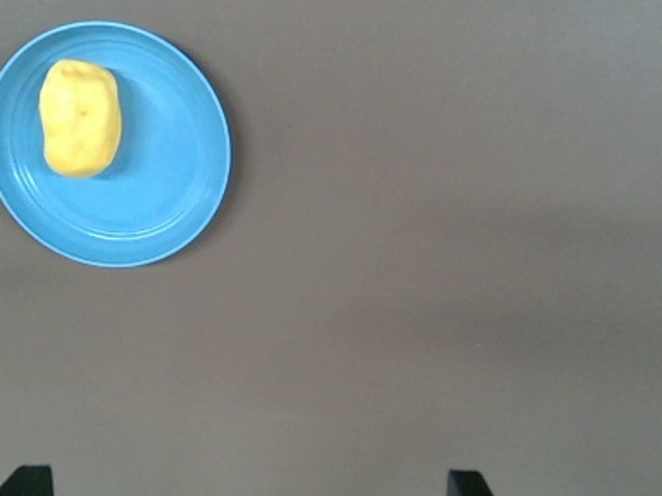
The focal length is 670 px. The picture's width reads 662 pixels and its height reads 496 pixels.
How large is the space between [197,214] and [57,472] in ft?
1.00

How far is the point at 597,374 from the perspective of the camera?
0.62m

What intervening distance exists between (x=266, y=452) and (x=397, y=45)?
1.278 feet

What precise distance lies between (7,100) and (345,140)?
273 millimetres

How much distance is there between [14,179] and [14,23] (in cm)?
12.5

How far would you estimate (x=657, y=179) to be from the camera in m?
0.57

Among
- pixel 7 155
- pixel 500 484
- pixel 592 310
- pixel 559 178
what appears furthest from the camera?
pixel 500 484

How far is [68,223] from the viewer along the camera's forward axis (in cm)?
55.7

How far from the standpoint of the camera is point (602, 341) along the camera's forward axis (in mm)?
615

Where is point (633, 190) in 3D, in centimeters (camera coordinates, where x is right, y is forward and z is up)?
(25.5, 57.3, 4.9)

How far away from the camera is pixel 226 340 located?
1.972 feet

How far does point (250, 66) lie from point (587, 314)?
0.36 m

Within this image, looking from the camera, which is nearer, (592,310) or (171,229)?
(171,229)

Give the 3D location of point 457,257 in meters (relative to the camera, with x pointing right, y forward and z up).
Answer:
(0.109, 0.585, -0.008)

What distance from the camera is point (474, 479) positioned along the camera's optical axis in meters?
0.14

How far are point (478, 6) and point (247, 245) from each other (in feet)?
0.89

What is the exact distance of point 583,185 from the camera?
57.1 centimetres

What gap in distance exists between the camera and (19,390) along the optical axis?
0.61m

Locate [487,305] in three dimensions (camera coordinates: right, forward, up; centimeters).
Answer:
(13.8, 60.0, -5.1)

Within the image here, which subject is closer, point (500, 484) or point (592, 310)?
point (592, 310)

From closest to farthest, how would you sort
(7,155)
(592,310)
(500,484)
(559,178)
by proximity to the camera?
(7,155), (559,178), (592,310), (500,484)

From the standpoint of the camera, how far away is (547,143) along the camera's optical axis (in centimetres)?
55.9

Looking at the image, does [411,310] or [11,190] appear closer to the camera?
[11,190]
